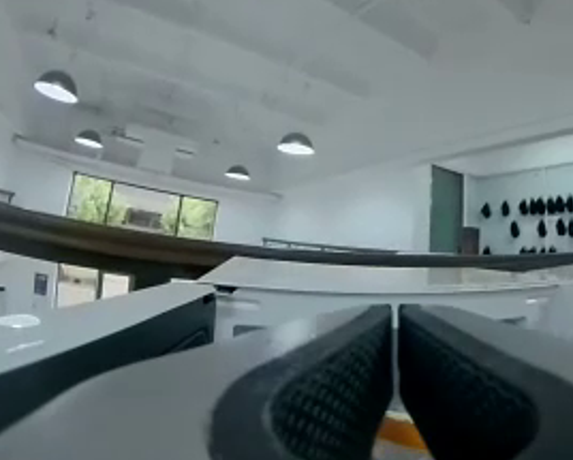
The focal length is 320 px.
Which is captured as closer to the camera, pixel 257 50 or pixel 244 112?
pixel 257 50

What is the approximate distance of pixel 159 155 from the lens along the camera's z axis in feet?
19.987

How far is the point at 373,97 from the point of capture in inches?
187.91

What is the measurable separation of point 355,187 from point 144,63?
13.157 ft

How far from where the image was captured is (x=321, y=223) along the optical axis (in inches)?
252.60

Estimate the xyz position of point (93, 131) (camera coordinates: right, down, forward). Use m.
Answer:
(-3.573, -1.558, 5.639)

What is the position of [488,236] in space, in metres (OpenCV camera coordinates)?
(3.347, 0.261, 4.835)

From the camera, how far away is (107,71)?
5171 mm

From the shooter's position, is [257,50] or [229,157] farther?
[229,157]

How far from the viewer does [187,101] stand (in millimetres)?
5910

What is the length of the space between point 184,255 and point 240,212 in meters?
6.979

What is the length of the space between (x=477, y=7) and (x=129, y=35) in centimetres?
483.4

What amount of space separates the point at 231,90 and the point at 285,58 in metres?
1.310

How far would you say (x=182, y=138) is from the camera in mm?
6217

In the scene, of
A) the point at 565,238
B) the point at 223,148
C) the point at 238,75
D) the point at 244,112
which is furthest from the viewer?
the point at 223,148

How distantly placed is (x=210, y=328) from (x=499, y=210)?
18.465ft

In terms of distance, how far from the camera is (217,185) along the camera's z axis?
729.7cm

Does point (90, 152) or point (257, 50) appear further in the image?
point (90, 152)

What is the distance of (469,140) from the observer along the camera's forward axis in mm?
3192

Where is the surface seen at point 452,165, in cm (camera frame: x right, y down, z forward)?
(257.0, -93.5, 454.8)

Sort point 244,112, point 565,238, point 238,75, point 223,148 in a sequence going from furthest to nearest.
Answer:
point 223,148
point 244,112
point 238,75
point 565,238

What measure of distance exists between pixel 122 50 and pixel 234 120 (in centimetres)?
246.9

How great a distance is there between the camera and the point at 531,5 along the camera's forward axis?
7.209 ft
